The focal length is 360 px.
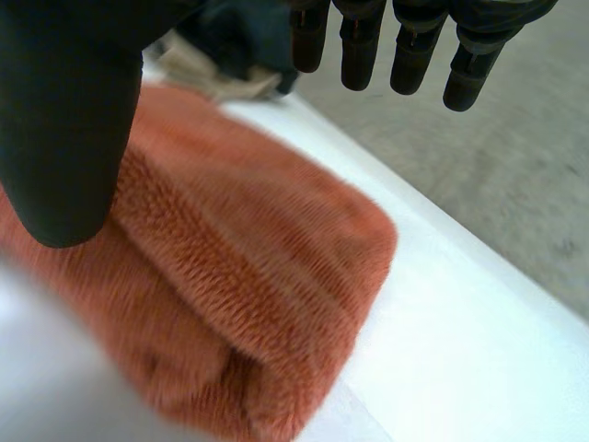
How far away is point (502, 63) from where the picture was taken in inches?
23.04

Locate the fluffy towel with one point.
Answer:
(240, 267)
